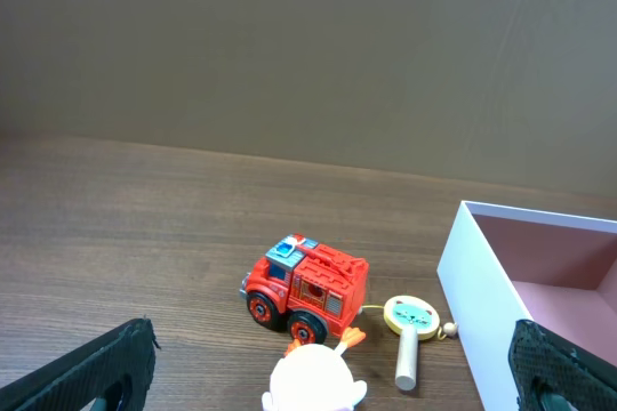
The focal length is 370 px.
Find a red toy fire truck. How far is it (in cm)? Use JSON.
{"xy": [304, 284], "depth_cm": 28.5}
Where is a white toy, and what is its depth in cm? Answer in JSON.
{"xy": [314, 386], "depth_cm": 22.2}
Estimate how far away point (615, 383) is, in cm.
6.3
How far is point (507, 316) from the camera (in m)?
0.26
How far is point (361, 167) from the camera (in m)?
0.63
